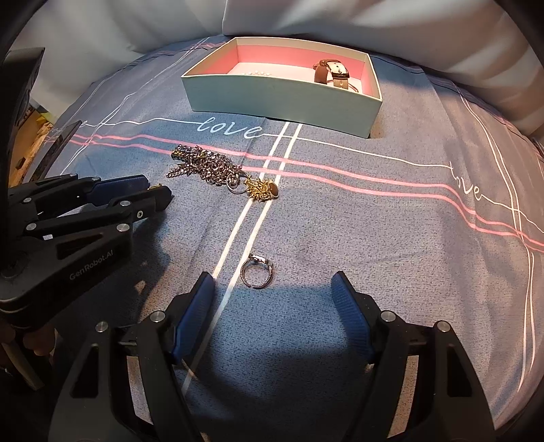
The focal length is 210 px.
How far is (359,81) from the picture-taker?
0.239 m

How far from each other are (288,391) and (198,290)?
0.240 ft

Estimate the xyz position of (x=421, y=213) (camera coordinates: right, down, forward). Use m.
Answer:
(0.113, -0.005, 0.128)

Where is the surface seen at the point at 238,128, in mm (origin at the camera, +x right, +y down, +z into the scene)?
(-32, -90, 190)

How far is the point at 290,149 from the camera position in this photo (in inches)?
6.85

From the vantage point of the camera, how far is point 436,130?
179 millimetres

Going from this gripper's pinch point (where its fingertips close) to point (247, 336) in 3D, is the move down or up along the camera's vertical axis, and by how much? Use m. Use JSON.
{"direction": "down", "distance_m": 0.028}

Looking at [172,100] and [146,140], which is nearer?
[146,140]

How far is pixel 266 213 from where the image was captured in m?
0.146

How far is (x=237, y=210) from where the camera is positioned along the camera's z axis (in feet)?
0.484

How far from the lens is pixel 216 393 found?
0.274 ft

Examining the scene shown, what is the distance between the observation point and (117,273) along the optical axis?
0.120m

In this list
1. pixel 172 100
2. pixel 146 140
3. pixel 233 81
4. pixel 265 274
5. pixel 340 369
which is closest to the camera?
pixel 340 369

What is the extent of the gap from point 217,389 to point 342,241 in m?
0.120

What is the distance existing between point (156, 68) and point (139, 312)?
487 millimetres

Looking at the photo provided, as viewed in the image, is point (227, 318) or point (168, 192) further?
point (168, 192)

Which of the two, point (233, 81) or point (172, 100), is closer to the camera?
point (233, 81)

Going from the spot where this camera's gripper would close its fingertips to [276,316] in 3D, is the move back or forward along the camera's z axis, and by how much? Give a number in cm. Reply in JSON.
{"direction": "back", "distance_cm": 2.2}

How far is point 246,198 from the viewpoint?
0.153m

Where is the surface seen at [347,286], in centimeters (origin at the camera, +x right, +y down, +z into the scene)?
(3.8, 3.3, 9.5)

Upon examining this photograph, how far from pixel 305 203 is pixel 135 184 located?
137mm

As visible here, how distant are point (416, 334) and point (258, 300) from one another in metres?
0.085

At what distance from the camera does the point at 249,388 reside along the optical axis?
8.5 cm

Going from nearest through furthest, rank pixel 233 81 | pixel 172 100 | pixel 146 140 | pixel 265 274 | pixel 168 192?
pixel 265 274 → pixel 168 192 → pixel 233 81 → pixel 146 140 → pixel 172 100

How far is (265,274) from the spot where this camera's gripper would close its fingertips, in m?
0.010

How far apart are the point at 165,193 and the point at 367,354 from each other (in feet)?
0.518

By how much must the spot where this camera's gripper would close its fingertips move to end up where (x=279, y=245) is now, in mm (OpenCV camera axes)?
(4, -20, 2)
